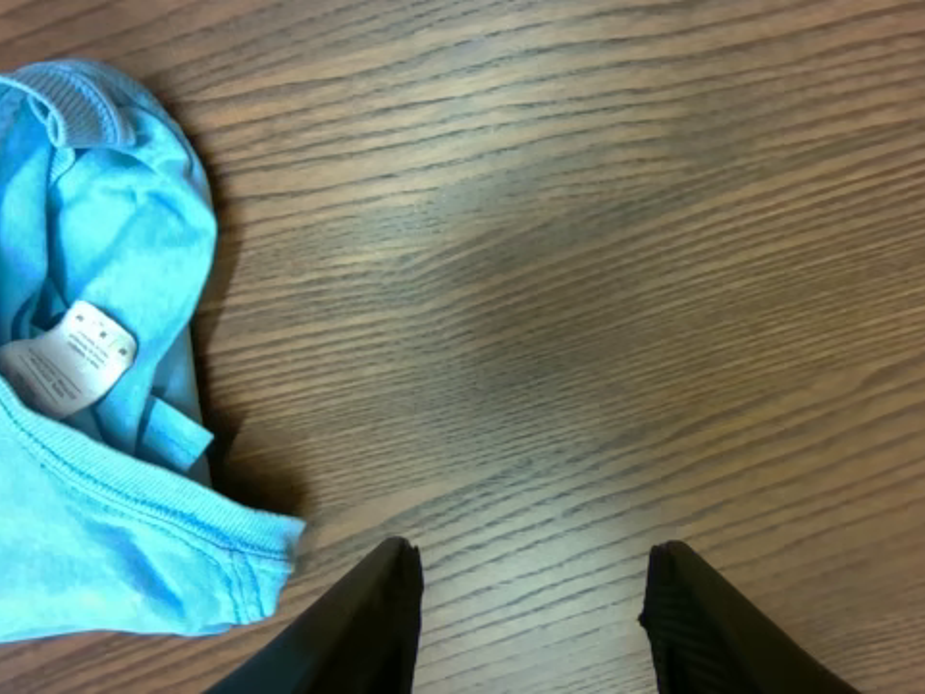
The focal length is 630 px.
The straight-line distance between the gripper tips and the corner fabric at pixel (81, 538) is 20 cm.
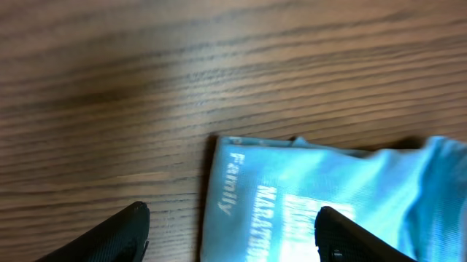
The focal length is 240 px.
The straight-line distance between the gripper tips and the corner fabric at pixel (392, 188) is 15 cm.
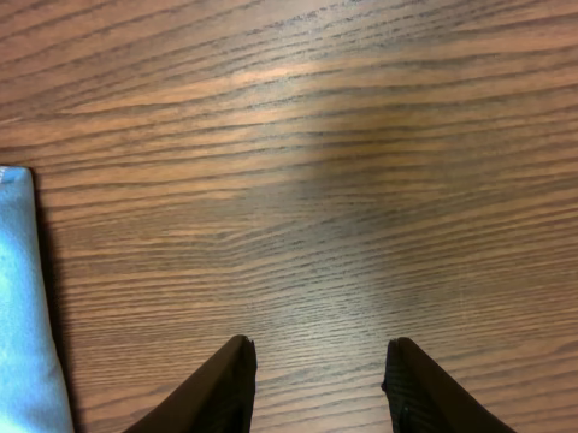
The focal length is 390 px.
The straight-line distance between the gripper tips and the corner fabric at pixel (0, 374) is 23 cm.
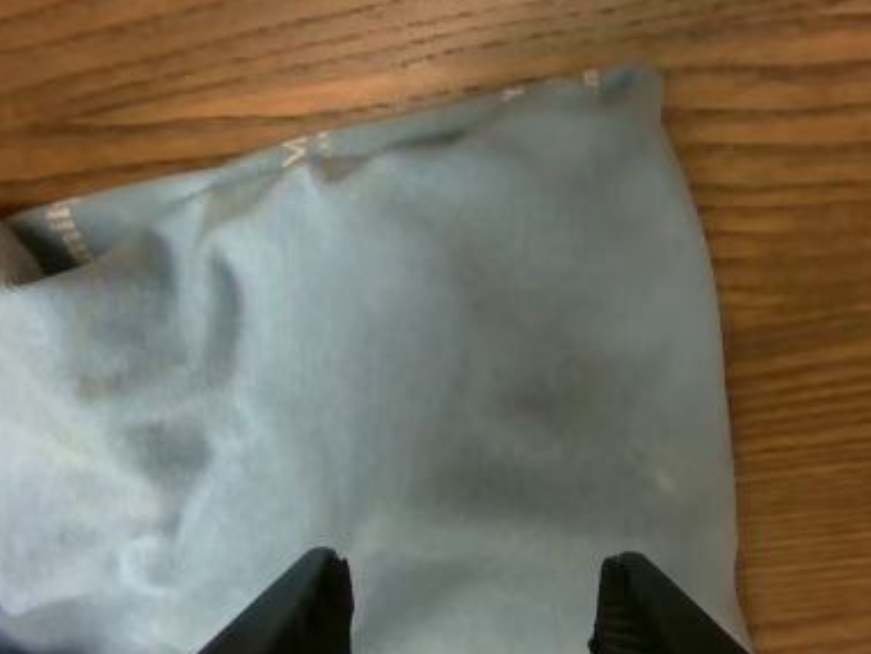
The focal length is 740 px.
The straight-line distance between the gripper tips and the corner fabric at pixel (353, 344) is 10 cm.
